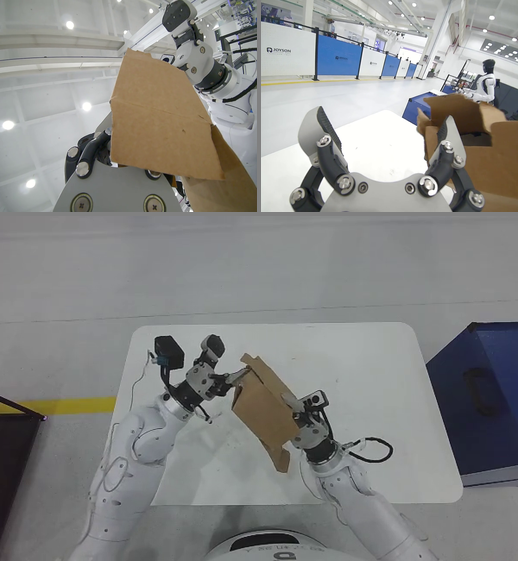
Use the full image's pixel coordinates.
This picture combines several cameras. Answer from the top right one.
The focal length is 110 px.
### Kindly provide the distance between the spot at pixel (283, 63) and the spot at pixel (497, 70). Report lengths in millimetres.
~9303 millimetres

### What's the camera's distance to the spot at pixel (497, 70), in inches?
~244 inches

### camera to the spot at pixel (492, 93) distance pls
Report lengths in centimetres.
~177 centimetres

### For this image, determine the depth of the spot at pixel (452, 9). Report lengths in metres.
~4.70 metres

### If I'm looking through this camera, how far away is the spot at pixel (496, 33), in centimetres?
~590 centimetres

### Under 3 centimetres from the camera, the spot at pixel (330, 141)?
no

